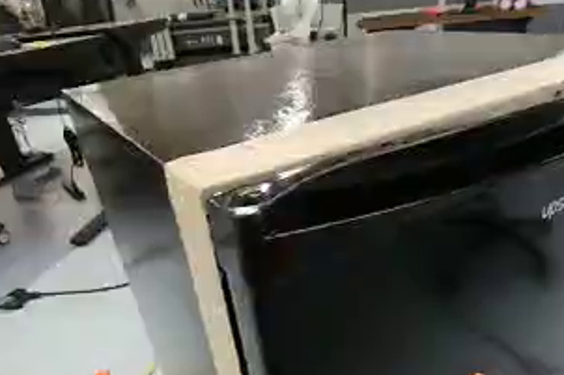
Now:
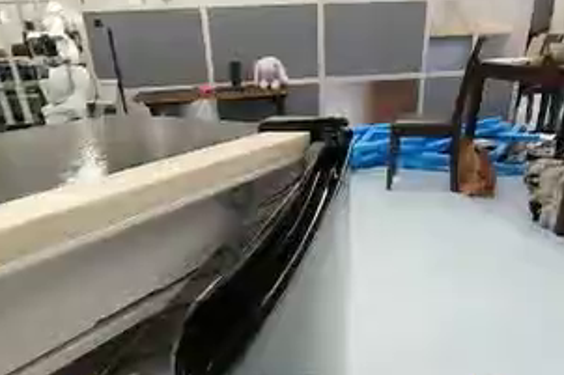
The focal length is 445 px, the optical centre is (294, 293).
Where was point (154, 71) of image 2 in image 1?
out of view
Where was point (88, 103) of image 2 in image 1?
[312, 31]
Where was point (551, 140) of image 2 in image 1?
out of view
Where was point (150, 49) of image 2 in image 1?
out of view
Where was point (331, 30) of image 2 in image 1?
out of view
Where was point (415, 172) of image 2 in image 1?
out of view
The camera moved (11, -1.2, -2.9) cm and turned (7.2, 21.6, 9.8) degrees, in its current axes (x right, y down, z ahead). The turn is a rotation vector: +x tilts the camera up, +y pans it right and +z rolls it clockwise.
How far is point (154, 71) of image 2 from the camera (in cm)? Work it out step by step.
Same point in image 1: out of view, so can't triangulate
Estimated depth ≈ 318.1 cm
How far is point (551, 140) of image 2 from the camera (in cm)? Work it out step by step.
Same point in image 1: out of view, so can't triangulate
Estimated depth ≈ 352.4 cm
